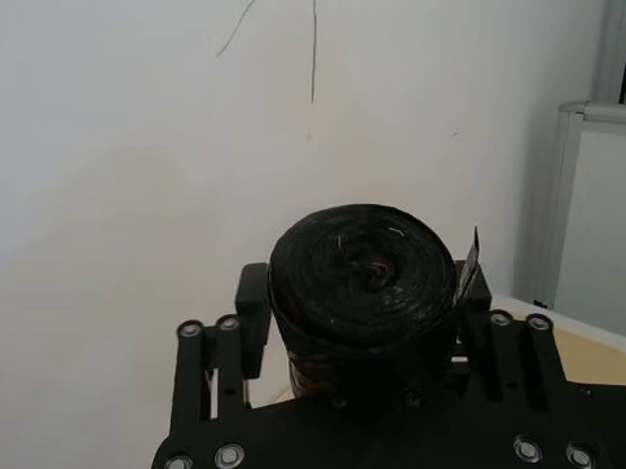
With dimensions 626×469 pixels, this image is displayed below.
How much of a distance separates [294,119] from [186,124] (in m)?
0.089

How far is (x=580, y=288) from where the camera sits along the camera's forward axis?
744mm

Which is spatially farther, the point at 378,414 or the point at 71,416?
the point at 71,416

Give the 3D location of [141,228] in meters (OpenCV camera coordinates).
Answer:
(-0.098, -0.004, 0.299)

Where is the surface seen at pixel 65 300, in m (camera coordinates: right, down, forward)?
(-0.129, 0.034, 0.273)

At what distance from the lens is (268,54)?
1.074ft

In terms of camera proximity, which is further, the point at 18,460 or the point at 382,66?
the point at 382,66

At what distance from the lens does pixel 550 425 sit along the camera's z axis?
119mm

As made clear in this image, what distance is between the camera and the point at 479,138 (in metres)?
0.602

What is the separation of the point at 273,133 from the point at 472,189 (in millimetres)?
355

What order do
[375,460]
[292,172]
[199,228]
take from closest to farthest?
[375,460] < [199,228] < [292,172]

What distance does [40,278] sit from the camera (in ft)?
0.854

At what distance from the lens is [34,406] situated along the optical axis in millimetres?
272

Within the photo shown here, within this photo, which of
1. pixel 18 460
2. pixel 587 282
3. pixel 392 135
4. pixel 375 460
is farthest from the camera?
pixel 587 282

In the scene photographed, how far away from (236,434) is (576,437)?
0.082 m

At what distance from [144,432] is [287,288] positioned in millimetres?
239

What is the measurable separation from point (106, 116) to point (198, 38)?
0.068 meters

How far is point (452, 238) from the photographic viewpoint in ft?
2.031

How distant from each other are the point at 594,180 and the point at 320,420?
689mm

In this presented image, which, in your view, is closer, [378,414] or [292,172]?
[378,414]

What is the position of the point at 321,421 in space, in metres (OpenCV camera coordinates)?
(0.002, 0.048, 0.129)

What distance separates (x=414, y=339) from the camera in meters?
0.135

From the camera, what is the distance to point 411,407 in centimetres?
13.1
